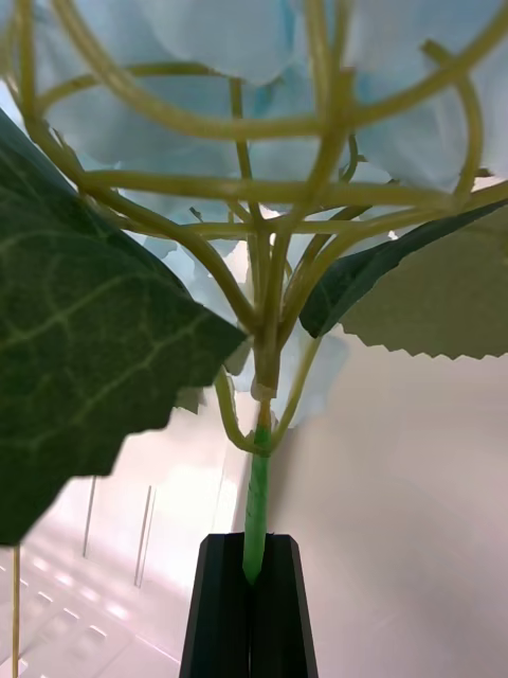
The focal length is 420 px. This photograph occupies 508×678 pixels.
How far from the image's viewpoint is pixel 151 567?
0.915 feet

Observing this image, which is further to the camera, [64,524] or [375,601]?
[64,524]

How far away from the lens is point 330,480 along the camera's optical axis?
23.2cm

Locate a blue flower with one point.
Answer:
(264,64)

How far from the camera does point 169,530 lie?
27.2cm

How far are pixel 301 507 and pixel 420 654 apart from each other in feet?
0.312

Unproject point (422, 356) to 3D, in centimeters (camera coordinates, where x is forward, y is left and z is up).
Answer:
(21.0, -8.7, -0.9)

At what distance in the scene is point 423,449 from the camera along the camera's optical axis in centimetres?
21.2

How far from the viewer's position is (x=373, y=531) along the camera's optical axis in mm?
224

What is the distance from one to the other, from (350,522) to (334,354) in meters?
0.095

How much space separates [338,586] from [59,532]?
210mm

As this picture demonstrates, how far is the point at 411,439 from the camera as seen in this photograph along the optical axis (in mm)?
214

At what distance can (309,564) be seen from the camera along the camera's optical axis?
0.240 m

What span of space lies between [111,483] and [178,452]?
0.062 m

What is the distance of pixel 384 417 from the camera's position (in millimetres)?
219

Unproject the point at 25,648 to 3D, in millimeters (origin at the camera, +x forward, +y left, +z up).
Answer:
(267, 147, -201)

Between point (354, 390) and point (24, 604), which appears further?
point (24, 604)
